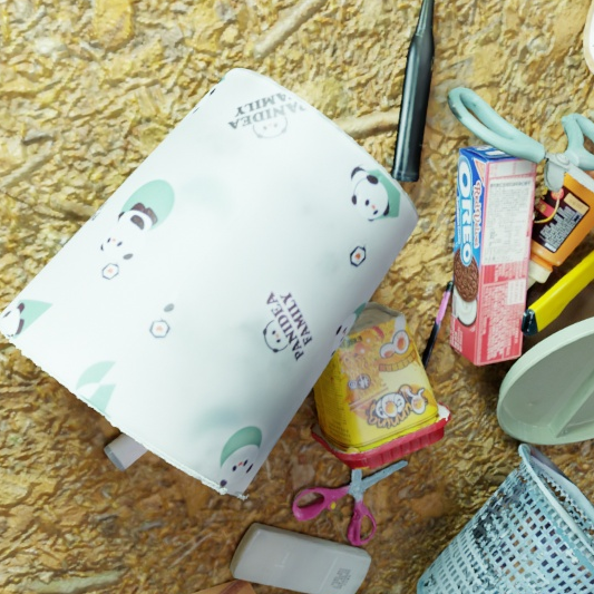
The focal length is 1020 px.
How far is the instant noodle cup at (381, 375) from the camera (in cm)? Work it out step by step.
Edge pixels: (363, 308), (428, 445)
Physical size ≈ 14.0 cm
Size in pixels = √((428 - 363)² + (445 - 308)²) = 152 px
Depth = focal length × physical size / size in pixels = 1020 × 14.0 / 152 = 93.9 cm
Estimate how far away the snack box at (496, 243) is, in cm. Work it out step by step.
Edge pixels: (497, 150), (485, 365)
Physical size ≈ 20.7 cm
Size in pixels = √((497 - 485)² + (365 - 150)²) = 215 px
Depth = focal length × physical size / size in pixels = 1020 × 20.7 / 215 = 98.2 cm
